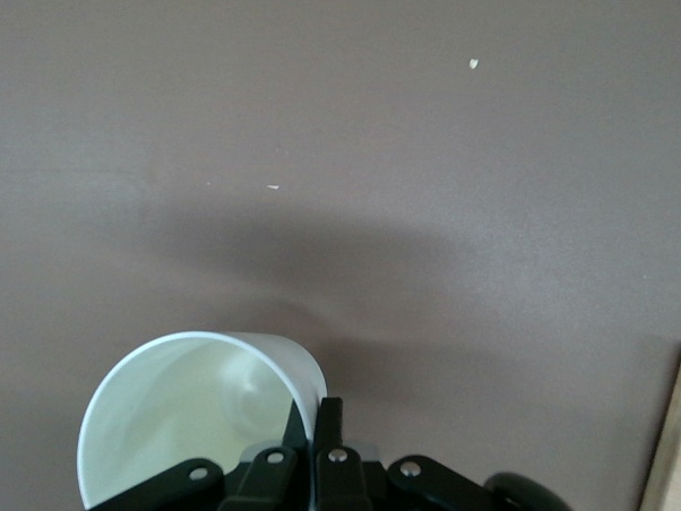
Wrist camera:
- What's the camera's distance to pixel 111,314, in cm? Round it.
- 26 cm
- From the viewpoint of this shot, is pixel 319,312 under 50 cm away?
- Yes
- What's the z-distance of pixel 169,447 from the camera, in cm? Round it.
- 18 cm
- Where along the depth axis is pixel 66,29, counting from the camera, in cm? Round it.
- 27 cm
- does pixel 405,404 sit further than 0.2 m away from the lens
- Yes
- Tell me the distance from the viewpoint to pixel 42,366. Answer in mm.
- 270 mm
